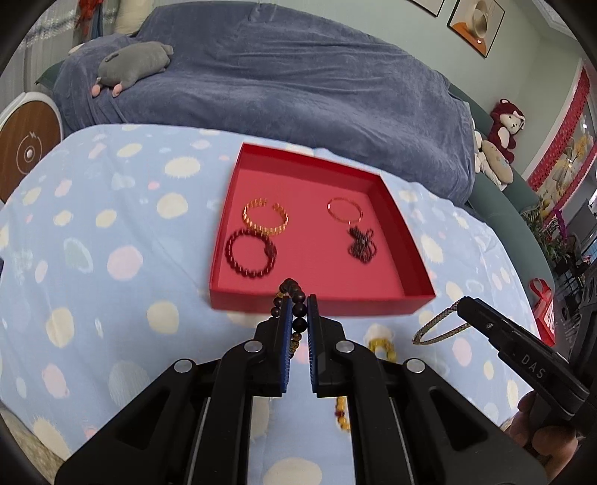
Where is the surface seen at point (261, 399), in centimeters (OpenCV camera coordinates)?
(-3.3, 13.6, 16.4)

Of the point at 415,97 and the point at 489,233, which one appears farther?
the point at 415,97

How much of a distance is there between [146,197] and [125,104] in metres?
0.783

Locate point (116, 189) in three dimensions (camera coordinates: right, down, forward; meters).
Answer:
(-0.268, -0.078, 0.253)

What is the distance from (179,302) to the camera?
0.644 ft

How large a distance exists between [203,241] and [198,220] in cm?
3.5

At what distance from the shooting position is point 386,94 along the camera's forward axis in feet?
3.353

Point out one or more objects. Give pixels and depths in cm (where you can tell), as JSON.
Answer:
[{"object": "blue-covered sofa", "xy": [298, 75], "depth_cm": 94.2}, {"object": "gold bangle", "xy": [266, 217]}, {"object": "dark red bead bracelet", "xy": [250, 257]}, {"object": "red tray", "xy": [406, 243], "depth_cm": 29.7}, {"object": "round wooden side table", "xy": [26, 149]}, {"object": "grey plush", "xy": [134, 63]}]

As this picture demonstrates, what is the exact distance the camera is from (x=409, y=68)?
105.9 cm

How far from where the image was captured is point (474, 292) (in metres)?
0.335

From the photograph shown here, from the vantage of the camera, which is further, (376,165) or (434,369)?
(376,165)

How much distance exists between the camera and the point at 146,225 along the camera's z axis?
0.778 ft

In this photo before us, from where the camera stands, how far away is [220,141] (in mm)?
401

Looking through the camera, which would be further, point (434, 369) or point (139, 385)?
point (434, 369)

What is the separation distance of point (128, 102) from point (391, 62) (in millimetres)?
1454

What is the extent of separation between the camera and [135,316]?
170mm

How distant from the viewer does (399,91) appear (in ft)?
3.388

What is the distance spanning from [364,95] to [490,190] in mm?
976
